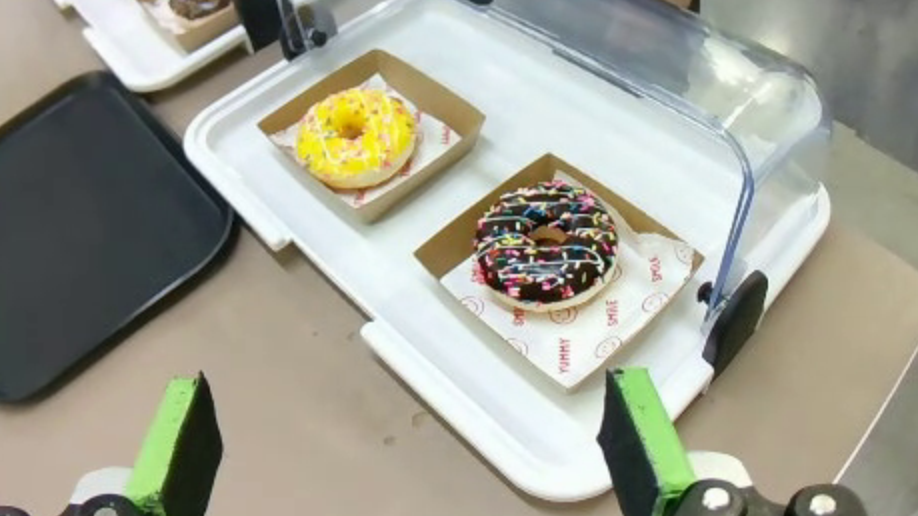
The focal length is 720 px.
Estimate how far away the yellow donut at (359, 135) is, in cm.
57.4
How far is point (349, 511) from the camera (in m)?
0.387
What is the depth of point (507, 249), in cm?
45.9
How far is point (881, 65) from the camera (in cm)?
191.2
